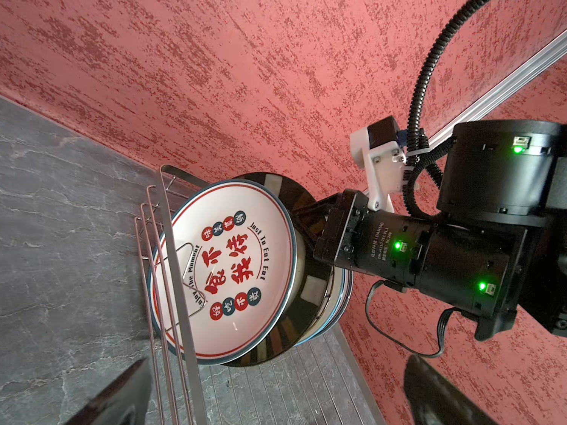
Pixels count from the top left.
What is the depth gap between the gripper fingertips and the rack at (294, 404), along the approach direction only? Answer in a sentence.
The rack at (294, 404) lies ahead of the gripper tips, along the gripper axis, by 0.195 m.
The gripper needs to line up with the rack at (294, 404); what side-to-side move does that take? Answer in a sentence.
Lining my fingers up with the rack at (294, 404) takes a sideways move of 0.031 m to the right.
